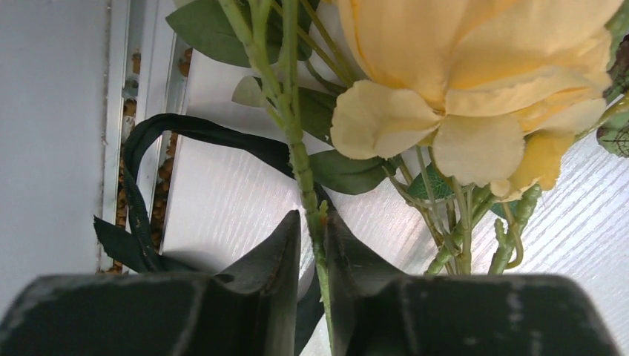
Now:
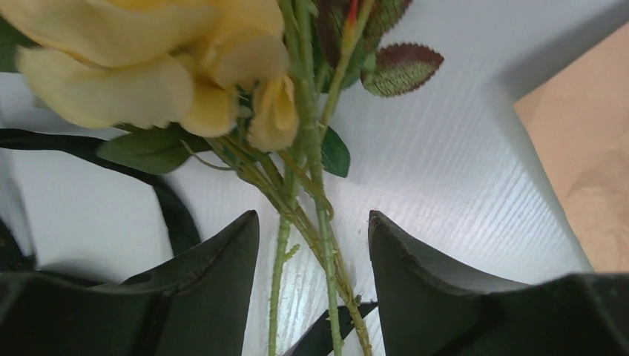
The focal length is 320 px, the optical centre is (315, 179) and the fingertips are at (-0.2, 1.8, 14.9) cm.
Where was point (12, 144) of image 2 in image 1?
[195, 134]
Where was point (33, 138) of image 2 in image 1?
[221, 133]
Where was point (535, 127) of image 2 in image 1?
out of view
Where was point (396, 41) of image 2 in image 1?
out of view
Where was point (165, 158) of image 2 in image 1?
[362, 180]
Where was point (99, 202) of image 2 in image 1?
[249, 203]
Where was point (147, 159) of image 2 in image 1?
[342, 178]
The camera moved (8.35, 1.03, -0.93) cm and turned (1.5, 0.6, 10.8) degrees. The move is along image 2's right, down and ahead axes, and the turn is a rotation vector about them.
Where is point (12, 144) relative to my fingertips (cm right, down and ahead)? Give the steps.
In image 1: (195, 134)
Lens distortion: small
Without the rotation = (195, 134) rotated by (-1.5, -0.6, -10.8) degrees = (186, 166)
Disparity in x = 186 - 12 = 174 px
Pixels from centre = 186 - 315 = -129 px
Depth = (focal length × move right - pixels from centre × move ahead) / disparity = (320 × 8.35 - (-129) × (-0.93)) / 174 = (2672 - 119.97) / 174 = 2552.03 / 174 = 14.7 cm
Right of the camera ≈ -14.1 cm
Down from the camera ≈ -1.6 cm
Offset = (right, down, depth) - fingertips = (-14.1, -1.6, 14.7) - (-0.2, 1.8, 14.9) = (-13.9, -3.4, -0.2) cm
Between the fingers? no
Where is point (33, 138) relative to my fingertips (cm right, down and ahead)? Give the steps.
In image 1: (221, 133)
Lens distortion: small
Without the rotation = (221, 133) rotated by (-1.5, -0.6, -10.8) degrees = (211, 160)
Disparity in x = 211 - 33 = 178 px
Pixels from centre = 211 - 315 = -104 px
Depth = (focal length × move right - pixels from centre × move ahead) / disparity = (320 × 8.35 - (-104) × (-0.93)) / 178 = (2672 - 96.72) / 178 = 2575.28 / 178 = 14.5 cm
Right of the camera ≈ -13.0 cm
Down from the camera ≈ -1.9 cm
Offset = (right, down, depth) - fingertips = (-13.0, -1.9, 14.5) - (-0.2, 1.8, 14.9) = (-12.8, -3.7, -0.4) cm
Between the fingers? no
